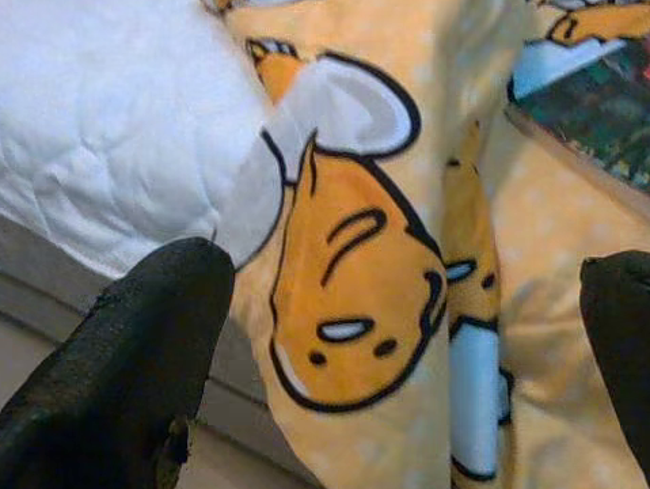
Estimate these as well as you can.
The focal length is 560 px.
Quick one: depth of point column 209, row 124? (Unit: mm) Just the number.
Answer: 482
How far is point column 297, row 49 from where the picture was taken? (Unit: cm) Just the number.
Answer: 46.7
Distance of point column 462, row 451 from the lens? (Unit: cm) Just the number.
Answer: 30.4
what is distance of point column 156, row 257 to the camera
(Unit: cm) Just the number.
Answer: 9.1
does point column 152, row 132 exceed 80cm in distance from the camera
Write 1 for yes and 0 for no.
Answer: 0
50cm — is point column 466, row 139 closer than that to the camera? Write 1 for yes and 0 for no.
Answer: 1
